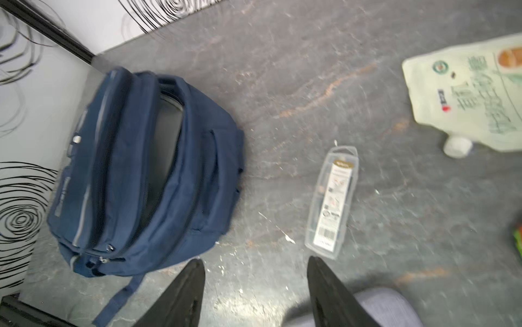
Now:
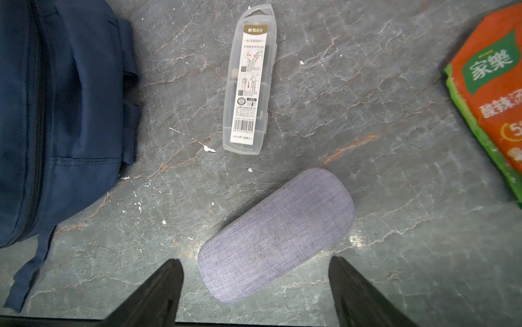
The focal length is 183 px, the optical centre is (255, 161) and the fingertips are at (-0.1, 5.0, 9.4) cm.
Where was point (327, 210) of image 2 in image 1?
out of view
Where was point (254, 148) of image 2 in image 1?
[333, 254]
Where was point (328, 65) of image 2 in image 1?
[401, 200]
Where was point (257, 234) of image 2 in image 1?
out of view
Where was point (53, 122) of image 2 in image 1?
[198, 206]
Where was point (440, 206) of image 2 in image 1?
out of view
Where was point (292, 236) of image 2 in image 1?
out of view
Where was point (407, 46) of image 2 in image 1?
[475, 203]
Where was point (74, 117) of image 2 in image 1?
[207, 202]
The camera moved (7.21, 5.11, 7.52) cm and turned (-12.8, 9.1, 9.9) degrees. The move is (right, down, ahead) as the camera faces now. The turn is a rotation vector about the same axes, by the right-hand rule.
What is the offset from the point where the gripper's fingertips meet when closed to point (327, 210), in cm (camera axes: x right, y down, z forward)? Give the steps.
Same point in image 1: out of view, so can't triangulate
Depth by eye ≈ 15.0 cm
Right of the camera ≈ 6.0 cm
Down from the camera ≈ 3.7 cm
Offset = (right, down, depth) - fingertips = (6.0, 3.7, 15.0) - (-0.1, 5.0, 9.4) = (6.1, -1.3, 5.6) cm
Would the fingertips close on that exact spot? no
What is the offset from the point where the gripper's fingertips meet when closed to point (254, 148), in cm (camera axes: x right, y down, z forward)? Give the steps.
Same point in image 1: (333, 254)
Lens distortion: small
Without the rotation = (333, 254) rotated by (12.8, -9.1, -9.9) degrees = (306, 193)
Disparity in x = 306 - 254 = 52 px
Pixels from centre = 306 - 255 = 51 px
Depth = (focal length · move right - pixels from centre · move ahead) / disparity = (183 · 7.21 - 51 · 7.52) / 52 = (1319.43 - 383.52) / 52 = 935.91 / 52 = 18.0 cm
Right of the camera = (x - centre x) · depth / focal length = (254 - 255) · 18.0 / 183 = -0.1 cm
Down from the camera = (y - centre y) · depth / focal length = (148 - 161) · 18.0 / 183 = -1.3 cm
Offset = (right, down, depth) - fingertips = (-0.1, -1.3, 18.0) - (-0.1, 5.0, 9.4) = (0.0, -6.3, 8.6) cm
Would the fingertips close on that exact spot? no
